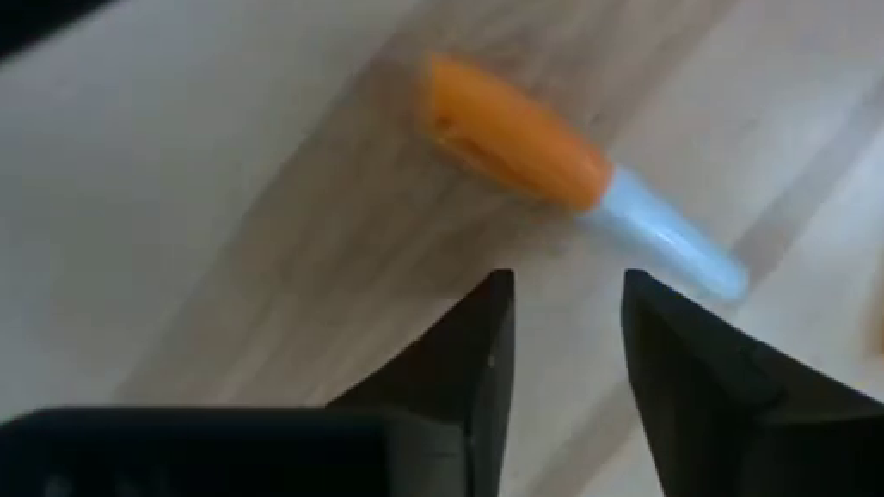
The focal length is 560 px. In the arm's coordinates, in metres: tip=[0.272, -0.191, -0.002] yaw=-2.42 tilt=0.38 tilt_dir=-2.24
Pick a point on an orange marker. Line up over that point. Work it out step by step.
Orange marker: at (559, 169)
Spot straight below the gripper: (555, 283)
Error right in the picture ≈ -0.005 m
Error up in the picture ≈ 0.027 m
Picture right, in the arm's axes = (cos(yaw), sin(yaw)) = (cos(-2.42), sin(-2.42)) = (-0.751, -0.661)
Picture up, in the arm's axes = (-sin(yaw), cos(yaw)) = (0.661, -0.751)
Move = error right × picture right + error up × picture up = -0.005 × (-0.751, -0.661) + 0.027 × (0.661, -0.751) = (0.022, -0.017) m
New position = tip + move = (0.272, -0.191) + (0.022, -0.017) = (0.294, -0.208) m
Distance to move = √(0.022² + (-0.017)²) = 0.028 m
Already lined up (within 0.02 m)? 0.028 ≥ 0.02, so no
